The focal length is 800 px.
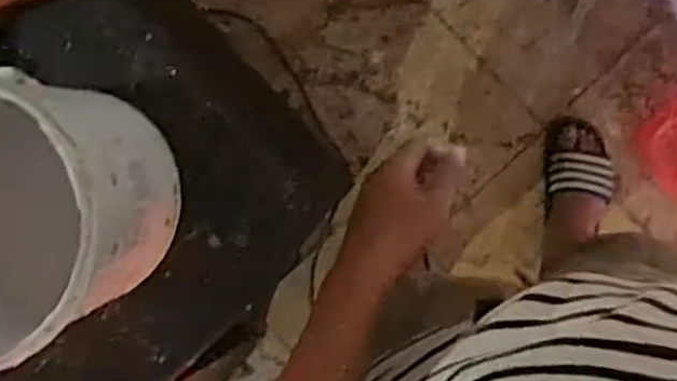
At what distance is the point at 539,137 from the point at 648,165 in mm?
195

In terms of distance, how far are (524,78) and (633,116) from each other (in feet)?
0.66

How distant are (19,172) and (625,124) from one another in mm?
1105

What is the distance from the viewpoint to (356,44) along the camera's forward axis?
56.86 inches

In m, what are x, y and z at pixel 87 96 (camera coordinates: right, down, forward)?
(-0.176, -0.066, 0.556)

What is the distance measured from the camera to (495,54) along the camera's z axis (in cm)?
143.6

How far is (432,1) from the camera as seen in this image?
4.695ft

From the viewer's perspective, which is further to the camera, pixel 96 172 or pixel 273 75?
pixel 273 75

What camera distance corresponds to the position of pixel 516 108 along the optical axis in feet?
4.75

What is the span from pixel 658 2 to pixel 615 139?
258 millimetres

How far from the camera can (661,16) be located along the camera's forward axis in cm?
139.3

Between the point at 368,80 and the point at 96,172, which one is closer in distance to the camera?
the point at 96,172

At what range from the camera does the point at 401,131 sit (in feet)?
4.81

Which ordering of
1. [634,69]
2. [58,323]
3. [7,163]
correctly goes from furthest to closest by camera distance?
[634,69] → [7,163] → [58,323]

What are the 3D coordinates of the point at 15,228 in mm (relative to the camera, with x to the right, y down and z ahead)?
(-260, 30, 643)

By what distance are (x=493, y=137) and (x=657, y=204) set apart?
1.019ft

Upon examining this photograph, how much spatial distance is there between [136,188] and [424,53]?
95.5cm

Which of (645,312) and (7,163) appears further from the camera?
(7,163)

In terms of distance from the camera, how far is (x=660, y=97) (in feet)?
4.62

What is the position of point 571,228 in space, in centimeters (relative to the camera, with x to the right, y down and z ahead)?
(42.3, 6.7, 146.5)

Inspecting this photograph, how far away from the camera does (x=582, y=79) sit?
1432 mm

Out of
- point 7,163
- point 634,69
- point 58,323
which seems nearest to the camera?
point 58,323

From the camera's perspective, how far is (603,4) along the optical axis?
140.7 cm
